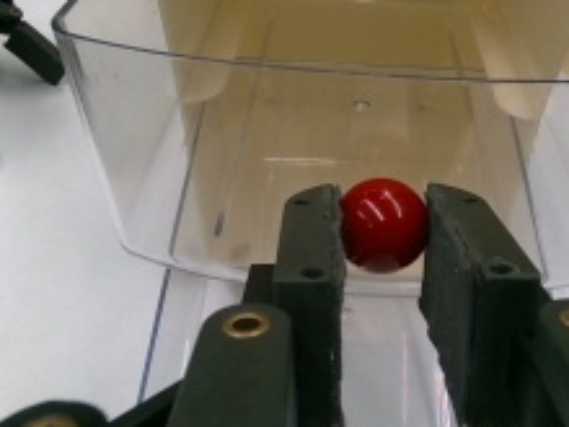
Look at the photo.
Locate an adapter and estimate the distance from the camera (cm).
Adapter not found.
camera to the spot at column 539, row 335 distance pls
6.8 cm.
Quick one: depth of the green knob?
Not found.
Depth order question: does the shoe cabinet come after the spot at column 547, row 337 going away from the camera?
Not in frame.
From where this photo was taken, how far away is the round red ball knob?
10.0 cm.
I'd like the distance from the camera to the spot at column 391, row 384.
23.3 cm.
